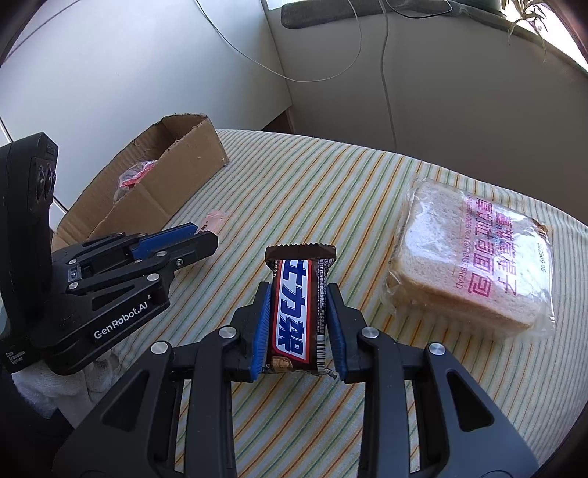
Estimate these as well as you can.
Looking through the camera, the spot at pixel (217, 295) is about 15.5 cm away.
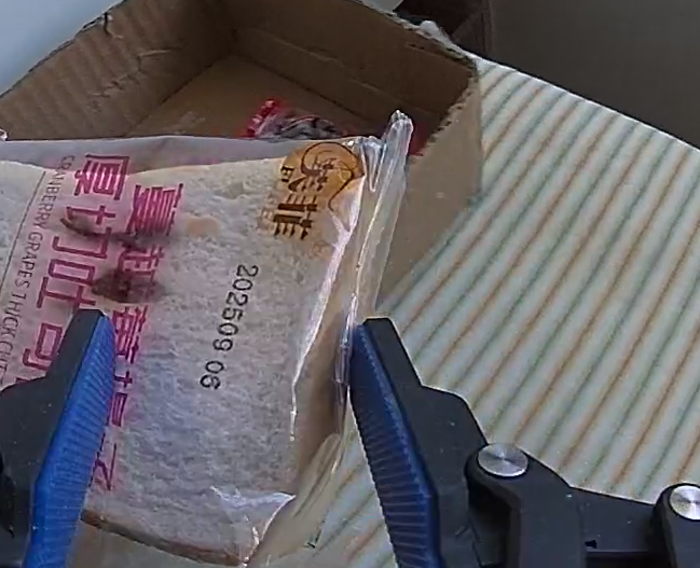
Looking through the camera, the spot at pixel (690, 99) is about 60.2 cm away.
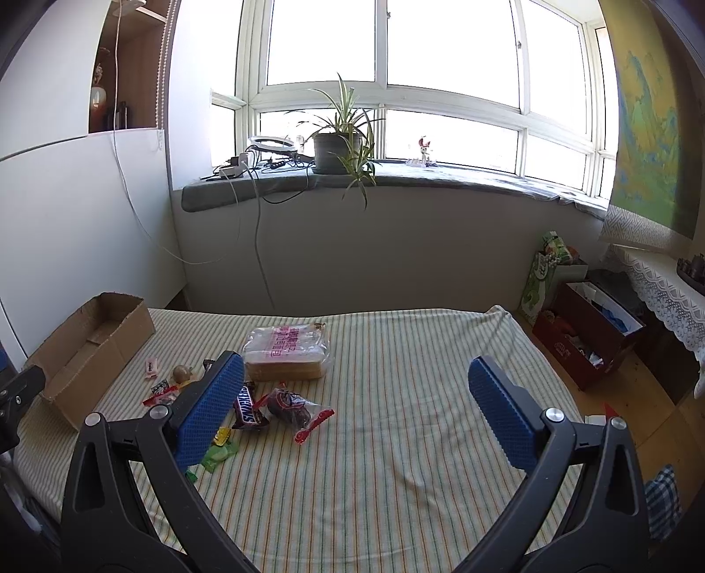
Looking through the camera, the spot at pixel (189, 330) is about 39.2 cm away.
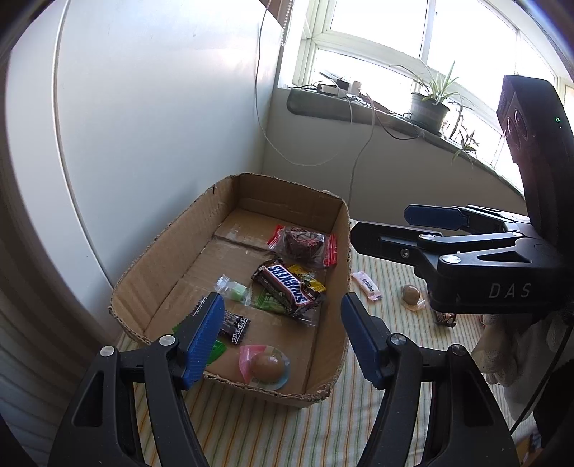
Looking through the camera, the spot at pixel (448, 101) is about 47.5 cm away.
